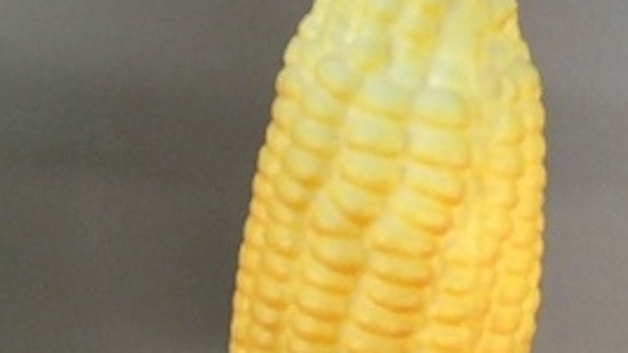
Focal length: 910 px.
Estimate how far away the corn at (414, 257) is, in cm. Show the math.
Physical size ≈ 4.0 cm
Opposite edges: (243, 243), (536, 267)
Apparent size = √((536 - 243)² + (267 - 243)²) = 294 px
Distance from the camera = focal length × physical size / apparent size = 910 × 4.0 / 294 = 12.4 cm
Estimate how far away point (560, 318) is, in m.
0.306
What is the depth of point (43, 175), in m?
0.307
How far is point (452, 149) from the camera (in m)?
0.111
